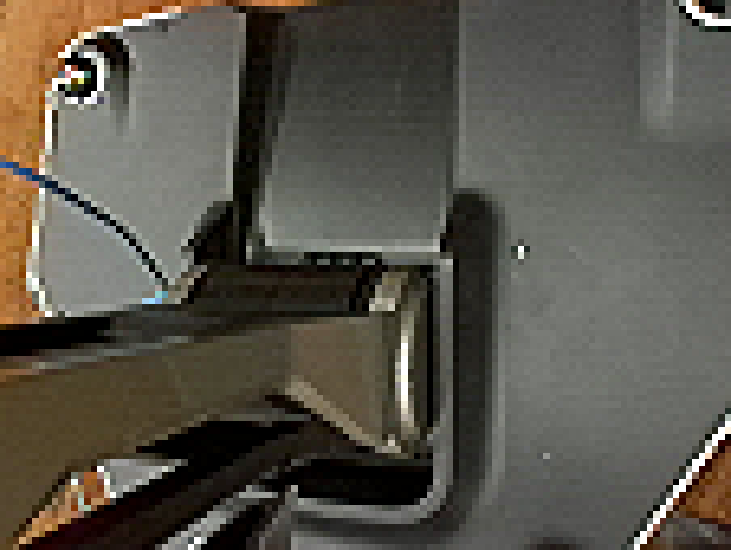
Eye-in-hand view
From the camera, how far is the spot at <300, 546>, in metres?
0.41 metres
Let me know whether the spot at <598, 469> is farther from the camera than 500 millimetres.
no
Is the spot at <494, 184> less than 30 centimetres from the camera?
no
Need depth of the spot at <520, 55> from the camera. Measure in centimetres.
41 centimetres
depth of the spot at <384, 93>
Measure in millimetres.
481 millimetres
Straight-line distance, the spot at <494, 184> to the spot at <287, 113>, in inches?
8 inches
